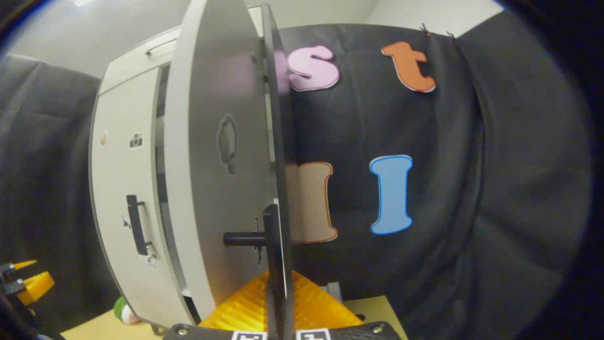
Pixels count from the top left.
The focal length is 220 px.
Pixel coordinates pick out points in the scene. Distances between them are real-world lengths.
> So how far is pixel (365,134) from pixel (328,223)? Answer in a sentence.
That's roughly 22.7cm.
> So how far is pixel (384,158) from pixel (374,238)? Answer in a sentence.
That's roughly 20.2cm.
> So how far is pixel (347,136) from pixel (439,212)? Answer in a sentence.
That's roughly 33.4cm.
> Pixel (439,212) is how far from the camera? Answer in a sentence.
I'd say 45.5cm.
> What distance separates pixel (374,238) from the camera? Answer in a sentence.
Its depth is about 43.6cm.
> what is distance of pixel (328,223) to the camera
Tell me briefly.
43.0cm or so.
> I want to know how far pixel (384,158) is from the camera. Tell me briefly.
42.6cm.
